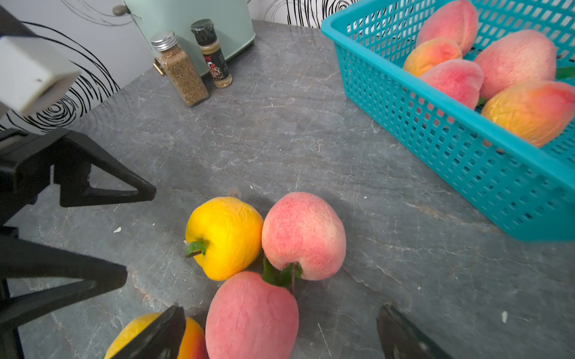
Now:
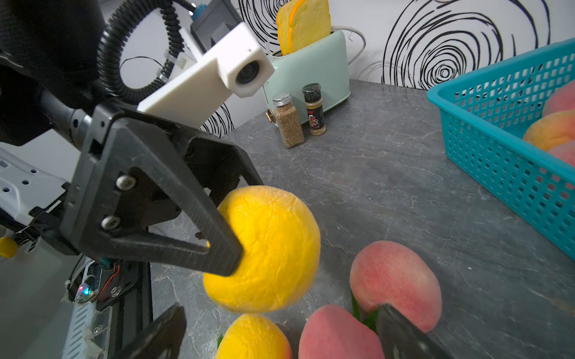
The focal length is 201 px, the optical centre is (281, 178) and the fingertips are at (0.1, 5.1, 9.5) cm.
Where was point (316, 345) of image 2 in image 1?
[217, 324]
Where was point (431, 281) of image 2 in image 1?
[339, 232]
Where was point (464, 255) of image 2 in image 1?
[361, 186]
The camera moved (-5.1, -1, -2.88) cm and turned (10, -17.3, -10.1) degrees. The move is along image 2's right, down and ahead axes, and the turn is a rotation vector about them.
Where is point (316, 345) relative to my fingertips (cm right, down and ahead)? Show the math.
Same point in image 1: (217, 324)
Lens distortion: small
Corrected for the turn = (217, 324) rotated by (-10, 17.3, 10.1) degrees = (246, 362)
Disparity in x = 246 − 316 = -70 px
Pixels from centre = 246 − 281 = -35 px
Depth = (focal length × move right − pixels from centre × move ahead) / disparity = (201 × (-5.1) − (-35) × (-2.88)) / (-70) = (-1025.1 − 100.8) / (-70) = -1125.9 / (-70) = 16.1 cm
Right of the camera ≈ 2.9 cm
Down from the camera ≈ 12.5 cm
From the fingertips = (right, down, depth) − fingertips = (2.9, 12.5, 16.1) − (0.1, 5.1, 9.5) = (2.8, 7.4, 6.6) cm
If I closed now, would that point be between the fingertips? no
